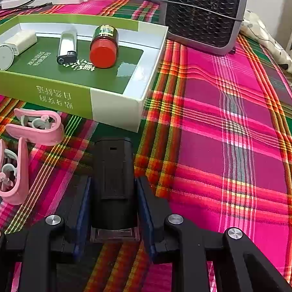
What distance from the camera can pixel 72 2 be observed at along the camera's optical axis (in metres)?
0.350

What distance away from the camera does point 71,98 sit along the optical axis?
0.141 meters

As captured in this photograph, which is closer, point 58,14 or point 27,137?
point 27,137

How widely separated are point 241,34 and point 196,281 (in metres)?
0.477

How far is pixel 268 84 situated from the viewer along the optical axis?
24.4cm

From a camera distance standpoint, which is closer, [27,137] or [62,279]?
[62,279]

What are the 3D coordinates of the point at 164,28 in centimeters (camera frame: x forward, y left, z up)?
(21.2, -2.8, 14.1)

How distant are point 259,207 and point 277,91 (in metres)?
0.194

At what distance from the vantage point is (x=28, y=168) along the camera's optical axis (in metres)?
0.125

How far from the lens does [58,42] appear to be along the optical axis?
0.741ft

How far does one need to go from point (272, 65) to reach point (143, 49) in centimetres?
25.7

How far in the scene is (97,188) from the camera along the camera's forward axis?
106 mm

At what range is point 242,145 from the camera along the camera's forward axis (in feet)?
0.544

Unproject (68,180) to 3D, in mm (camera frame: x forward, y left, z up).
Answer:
(126, 51, -24)

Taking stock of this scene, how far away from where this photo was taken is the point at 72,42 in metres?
0.209

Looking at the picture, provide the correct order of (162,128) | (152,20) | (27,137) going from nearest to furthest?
(27,137), (162,128), (152,20)

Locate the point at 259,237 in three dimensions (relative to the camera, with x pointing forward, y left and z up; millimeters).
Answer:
(120, -87, -68)

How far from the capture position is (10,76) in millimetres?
133

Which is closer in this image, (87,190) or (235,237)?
(235,237)

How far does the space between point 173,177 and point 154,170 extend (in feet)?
0.047

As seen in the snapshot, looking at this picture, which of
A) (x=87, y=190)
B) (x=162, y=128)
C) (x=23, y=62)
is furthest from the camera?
(x=23, y=62)

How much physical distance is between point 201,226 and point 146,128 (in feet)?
0.283

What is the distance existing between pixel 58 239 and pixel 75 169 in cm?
6.9
